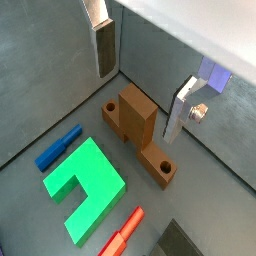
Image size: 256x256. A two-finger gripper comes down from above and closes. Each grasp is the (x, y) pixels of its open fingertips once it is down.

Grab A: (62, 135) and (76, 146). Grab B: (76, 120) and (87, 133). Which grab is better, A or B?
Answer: A

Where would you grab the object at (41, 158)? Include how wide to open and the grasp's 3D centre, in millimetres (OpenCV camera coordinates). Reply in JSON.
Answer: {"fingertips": [[59, 133], [75, 154]], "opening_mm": 56, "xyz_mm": [-121, 23, 327]}

